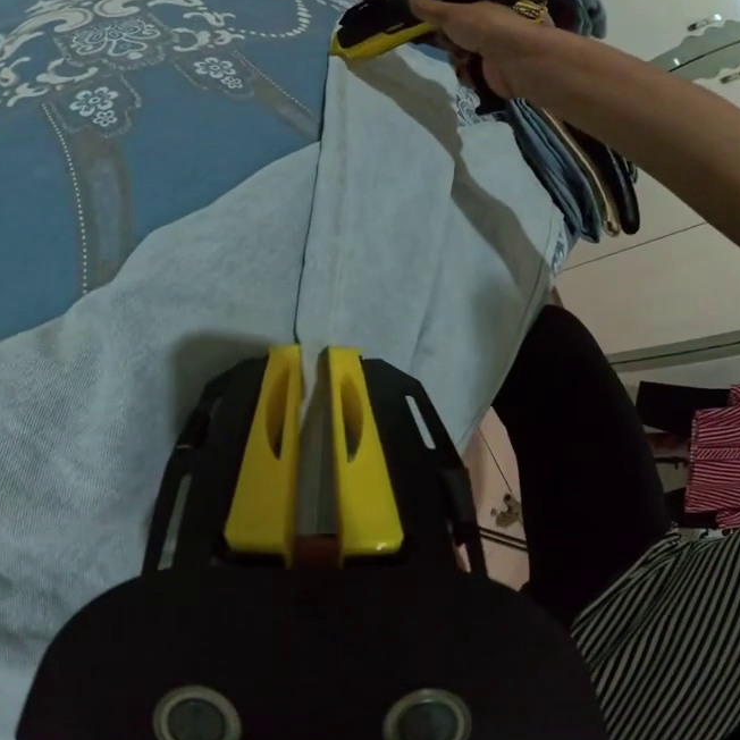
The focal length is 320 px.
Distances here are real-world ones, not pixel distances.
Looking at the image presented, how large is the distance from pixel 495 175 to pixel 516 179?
8.6cm

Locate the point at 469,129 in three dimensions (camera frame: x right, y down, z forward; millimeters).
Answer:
(178, -386, 427)

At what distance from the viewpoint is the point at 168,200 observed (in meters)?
0.184

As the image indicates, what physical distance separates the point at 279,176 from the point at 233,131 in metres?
0.078

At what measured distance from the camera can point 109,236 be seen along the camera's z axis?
16.0 cm

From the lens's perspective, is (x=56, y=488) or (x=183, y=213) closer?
(x=56, y=488)

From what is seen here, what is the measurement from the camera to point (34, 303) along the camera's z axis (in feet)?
0.421

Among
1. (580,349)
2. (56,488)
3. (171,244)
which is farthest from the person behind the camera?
(580,349)

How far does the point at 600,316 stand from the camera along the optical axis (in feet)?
5.341

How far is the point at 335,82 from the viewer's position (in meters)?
0.272

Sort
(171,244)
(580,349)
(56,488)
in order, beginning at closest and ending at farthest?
(56,488), (171,244), (580,349)

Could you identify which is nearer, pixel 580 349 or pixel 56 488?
pixel 56 488

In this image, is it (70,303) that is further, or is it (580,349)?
(580,349)

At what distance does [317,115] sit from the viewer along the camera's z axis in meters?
0.267

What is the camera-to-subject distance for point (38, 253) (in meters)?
0.129

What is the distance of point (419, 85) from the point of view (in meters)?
0.358

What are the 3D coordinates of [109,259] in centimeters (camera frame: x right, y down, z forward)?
(-17.4, -7.6, 16.0)

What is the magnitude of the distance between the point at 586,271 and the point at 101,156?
201.6 cm

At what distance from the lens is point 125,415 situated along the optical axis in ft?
0.439

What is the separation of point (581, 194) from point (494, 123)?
0.227 meters

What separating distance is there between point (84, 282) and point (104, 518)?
0.153m

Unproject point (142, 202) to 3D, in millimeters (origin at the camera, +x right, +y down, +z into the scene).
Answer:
(-161, -124, 173)

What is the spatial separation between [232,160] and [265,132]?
0.170 ft
